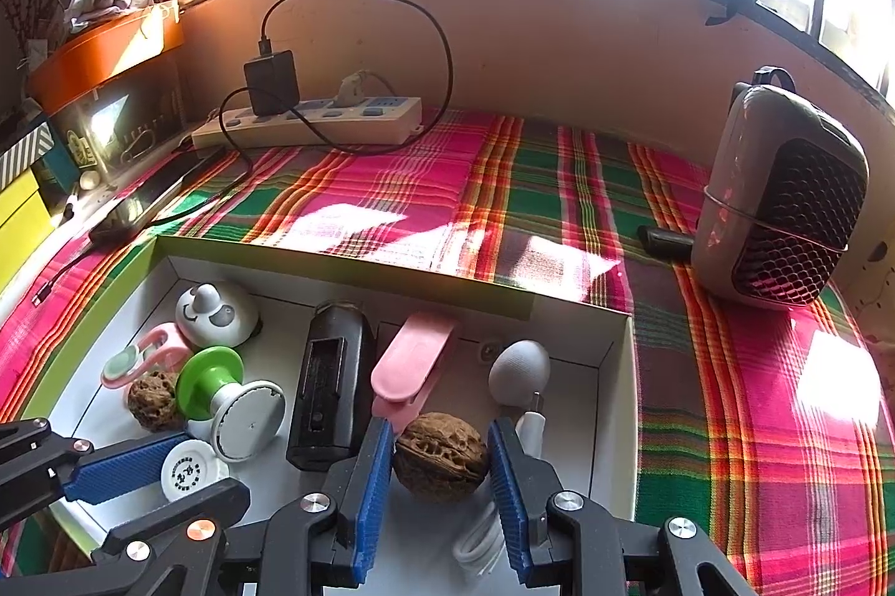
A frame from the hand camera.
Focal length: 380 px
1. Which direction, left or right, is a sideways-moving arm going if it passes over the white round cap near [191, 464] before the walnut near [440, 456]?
right
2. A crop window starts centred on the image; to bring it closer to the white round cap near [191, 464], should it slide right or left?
left
